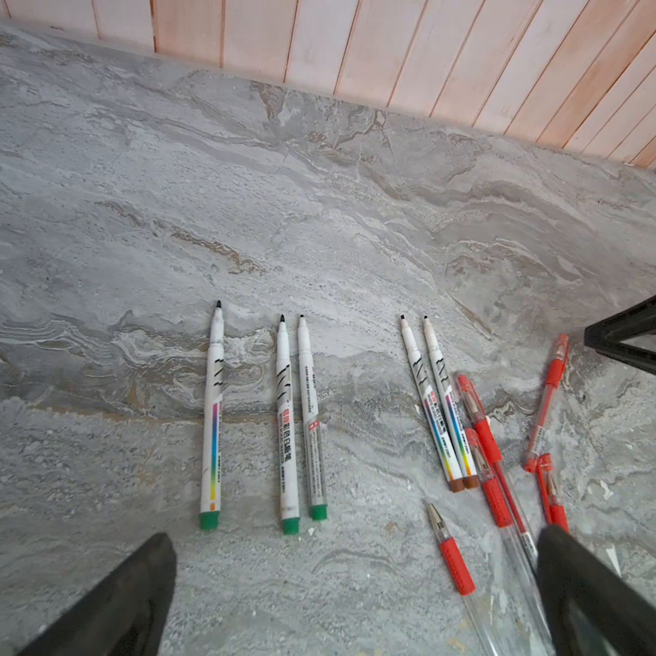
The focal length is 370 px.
- How far must I translate sideways so my jaws align with the white markers at pixel (x=310, y=420)? Give it in meters. Positive means right.
= -0.029
- Give me the depth of the white markers at pixel (x=310, y=420). Give it in meters.
= 0.233
